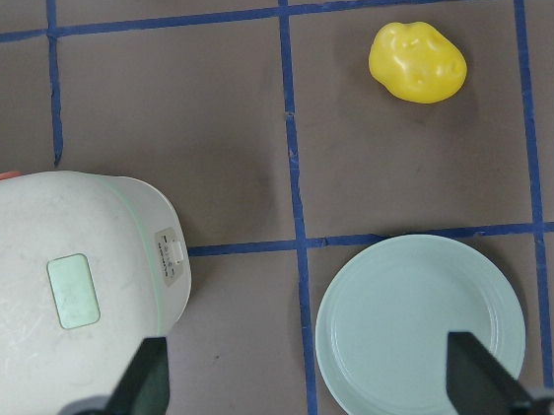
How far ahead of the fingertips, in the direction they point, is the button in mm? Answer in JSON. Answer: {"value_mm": 126}
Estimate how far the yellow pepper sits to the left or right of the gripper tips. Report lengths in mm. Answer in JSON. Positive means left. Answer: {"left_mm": -123}
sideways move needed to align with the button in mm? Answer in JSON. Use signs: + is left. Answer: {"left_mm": 137}
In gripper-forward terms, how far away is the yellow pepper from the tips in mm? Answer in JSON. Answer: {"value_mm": 272}
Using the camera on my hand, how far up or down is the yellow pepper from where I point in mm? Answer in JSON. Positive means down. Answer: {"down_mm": -141}
